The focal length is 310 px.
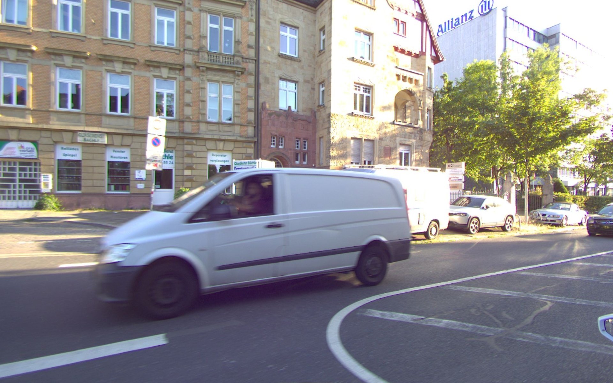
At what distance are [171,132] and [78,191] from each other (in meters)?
5.61

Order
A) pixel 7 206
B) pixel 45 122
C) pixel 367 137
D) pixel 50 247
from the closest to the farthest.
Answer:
pixel 50 247, pixel 7 206, pixel 45 122, pixel 367 137

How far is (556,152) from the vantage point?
32.1m

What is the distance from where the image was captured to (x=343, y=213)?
4964 mm

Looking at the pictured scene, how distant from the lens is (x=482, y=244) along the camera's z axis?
9792mm

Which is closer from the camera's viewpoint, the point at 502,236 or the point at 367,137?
the point at 502,236

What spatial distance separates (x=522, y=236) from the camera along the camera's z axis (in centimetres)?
1183

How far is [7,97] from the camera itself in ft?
51.8

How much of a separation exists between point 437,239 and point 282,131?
41.3 ft

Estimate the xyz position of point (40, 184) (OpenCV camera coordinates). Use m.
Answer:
(-13.71, -0.46, 16.05)

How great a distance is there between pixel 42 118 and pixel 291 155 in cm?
1326

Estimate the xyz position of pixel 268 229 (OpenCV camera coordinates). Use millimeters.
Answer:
(-555, 476, 4319)

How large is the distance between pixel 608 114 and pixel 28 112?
40.8 meters

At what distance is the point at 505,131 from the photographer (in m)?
16.6

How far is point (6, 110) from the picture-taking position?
15636 millimetres

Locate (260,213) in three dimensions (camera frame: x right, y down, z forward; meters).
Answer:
(-0.66, 0.26, 4.30)

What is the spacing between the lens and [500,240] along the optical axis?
10.7 m

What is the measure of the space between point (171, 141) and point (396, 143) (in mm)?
15098

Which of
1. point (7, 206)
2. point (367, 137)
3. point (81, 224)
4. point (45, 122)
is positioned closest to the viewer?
point (81, 224)

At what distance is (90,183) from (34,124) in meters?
3.76

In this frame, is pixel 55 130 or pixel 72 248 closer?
pixel 72 248

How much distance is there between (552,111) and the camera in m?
16.2

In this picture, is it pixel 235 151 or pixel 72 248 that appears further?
pixel 235 151
